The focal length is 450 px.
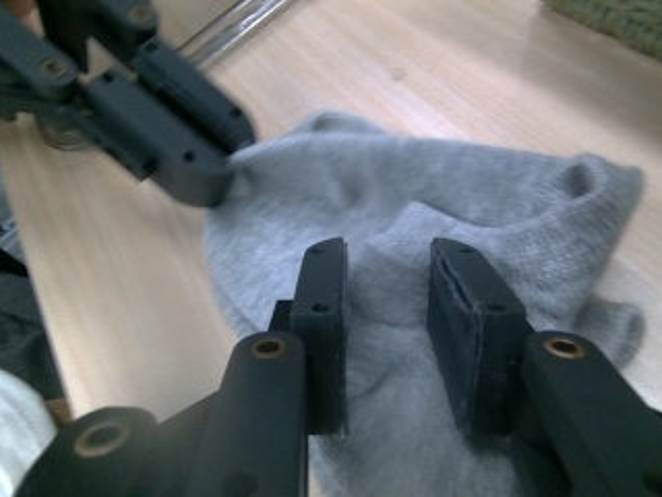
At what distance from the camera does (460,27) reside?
0.156 meters

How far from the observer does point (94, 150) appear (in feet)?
0.635

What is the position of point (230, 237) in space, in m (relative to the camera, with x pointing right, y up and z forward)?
(-0.026, 0.003, 0.118)

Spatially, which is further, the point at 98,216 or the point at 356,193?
the point at 98,216

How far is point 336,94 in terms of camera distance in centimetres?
16.2

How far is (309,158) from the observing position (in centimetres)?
10.8

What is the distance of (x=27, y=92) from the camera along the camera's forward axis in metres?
0.108

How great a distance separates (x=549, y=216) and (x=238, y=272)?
7.3 cm

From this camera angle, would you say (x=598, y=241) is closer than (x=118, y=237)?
Yes

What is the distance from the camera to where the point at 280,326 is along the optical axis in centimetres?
8.0

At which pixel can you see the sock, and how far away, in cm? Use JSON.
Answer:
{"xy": [489, 195], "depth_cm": 9.8}

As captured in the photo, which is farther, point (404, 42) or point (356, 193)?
point (404, 42)

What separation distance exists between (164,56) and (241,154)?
3.5 centimetres

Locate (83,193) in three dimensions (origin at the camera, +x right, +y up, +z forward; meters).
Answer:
(-0.099, 0.022, 0.184)

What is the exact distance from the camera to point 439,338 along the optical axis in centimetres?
8.9

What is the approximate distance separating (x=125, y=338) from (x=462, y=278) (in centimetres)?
11.5

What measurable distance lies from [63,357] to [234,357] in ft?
0.385

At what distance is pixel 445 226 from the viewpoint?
100mm
